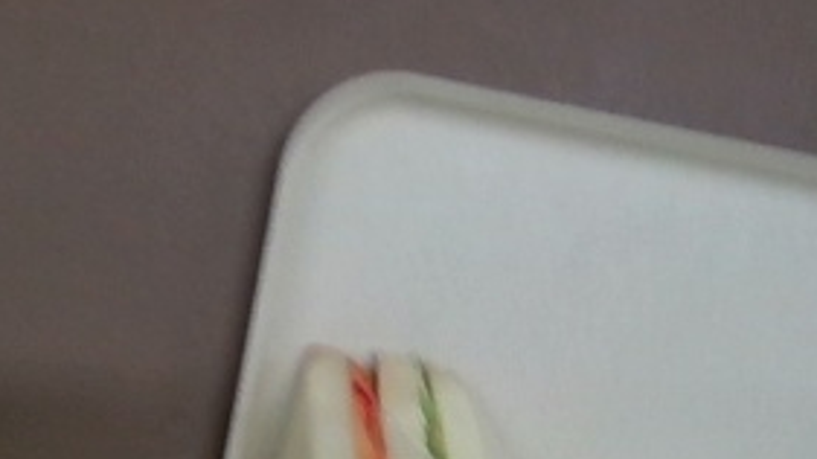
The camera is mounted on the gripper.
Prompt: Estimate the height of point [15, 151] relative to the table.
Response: 0.0 inches

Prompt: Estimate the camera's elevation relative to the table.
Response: 13.1 inches

